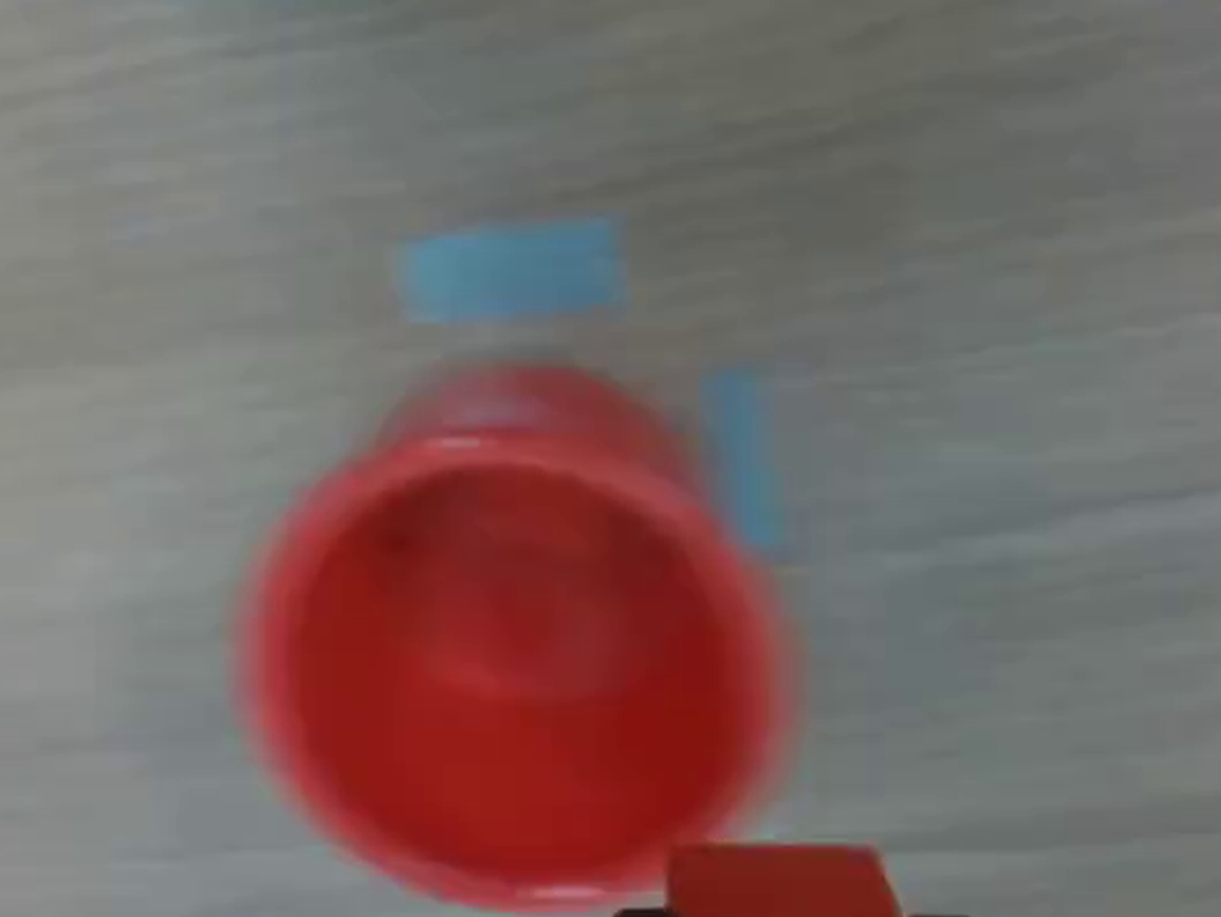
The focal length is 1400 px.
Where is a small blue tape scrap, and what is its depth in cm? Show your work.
Pixel: (503, 270)
Opposite edges: (401, 283), (621, 258)
Span in the image = sqrt((621 - 401)**2 + (283 - 258)**2) = 221 px
Real span ~ 4.6 cm
Distance from the camera = focal length * real span / span in the image = 1400 * 4.6 / 221 = 29.1 cm
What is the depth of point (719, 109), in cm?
27.5
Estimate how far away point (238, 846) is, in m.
0.352
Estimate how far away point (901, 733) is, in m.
0.325
